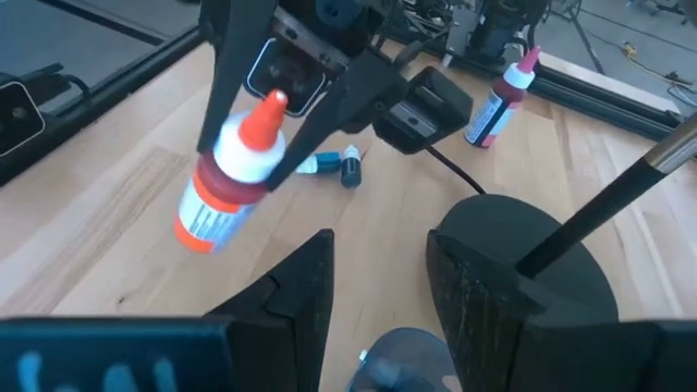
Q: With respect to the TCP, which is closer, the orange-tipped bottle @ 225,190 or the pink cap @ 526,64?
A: Should be the orange-tipped bottle.
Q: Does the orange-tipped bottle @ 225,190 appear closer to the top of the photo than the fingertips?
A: Yes.
